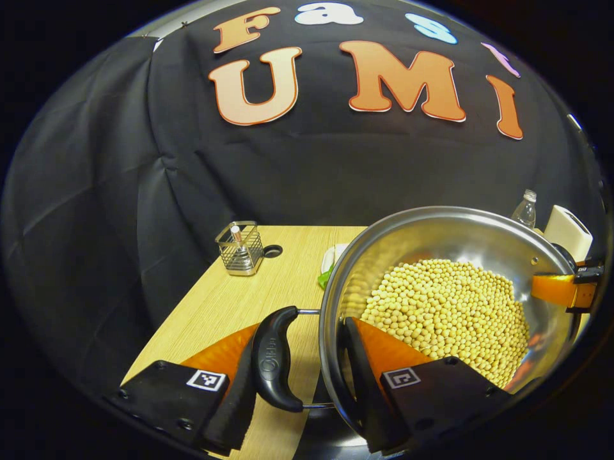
(1) So which is further, the spot at pixel <327, 306> or the spot at pixel <404, 229>?
(1) the spot at pixel <327, 306>
(2) the spot at pixel <404, 229>
Solution: 2
(2) The spot at pixel <329, 112> or the spot at pixel <283, 236>, which one's closer?
(1) the spot at pixel <283, 236>
(2) the spot at pixel <329, 112>
Solution: 2
(3) Estimate the distance that separates the spot at pixel <409, 260> and the spot at pixel <404, 229>.
(1) 2.0 inches
(2) 2.9 inches
Solution: 1
(4) For this image, determine the depth of the spot at pixel <409, 229>.
(1) 11.0 inches
(2) 7.5 inches
Solution: 2
(5) What's the length of the vector from the spot at pixel <329, 112> to the spot at pixel <327, 306>?
(1) 21.0 inches
(2) 12.0 inches
Solution: 1
(6) quick q: the spot at pixel <352, 348> farther from cam than the spot at pixel <409, 260>?
(1) No
(2) Yes
Solution: 1
(7) Find the real distance, not the image one, between the spot at pixel <283, 236> and the spot at pixel <352, 348>.
(1) 10.3 inches
(2) 21.5 inches
Solution: 2
